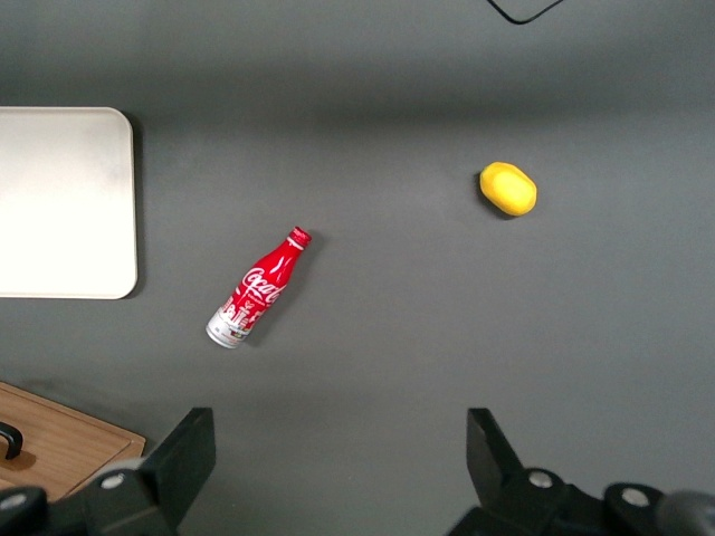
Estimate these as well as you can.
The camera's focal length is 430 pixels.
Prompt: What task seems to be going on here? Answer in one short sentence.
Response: An open gripper seems to be getting ready to pick up an object from the gray surface.

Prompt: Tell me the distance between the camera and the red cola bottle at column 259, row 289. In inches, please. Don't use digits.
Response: twenty-two inches

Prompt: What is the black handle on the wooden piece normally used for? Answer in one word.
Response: Pulling

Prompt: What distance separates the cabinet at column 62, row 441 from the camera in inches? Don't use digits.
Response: twenty-two inches

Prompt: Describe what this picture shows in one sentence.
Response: A gripper's two black fingers reach over a gray surface holding a red and white Coca-Cola bottle, a yellow lemon-like fruit, a flat white tray-like object and part of a wooden piece with a black handle.

